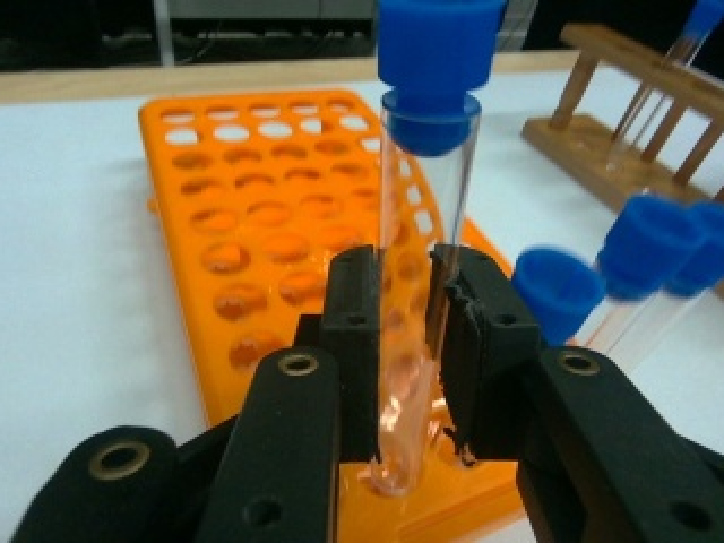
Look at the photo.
So how far away from us is the orange rack at (256,216) in this picture (metres)?
Answer:
Approx. 0.202 m.
Estimate depth: the spot at (428,157). (Unit: metres)
Answer:
Approx. 0.065 m.
In this picture, how far from the camera is the spot at (333,53) (metres)?
Answer:
Approx. 2.102 m.
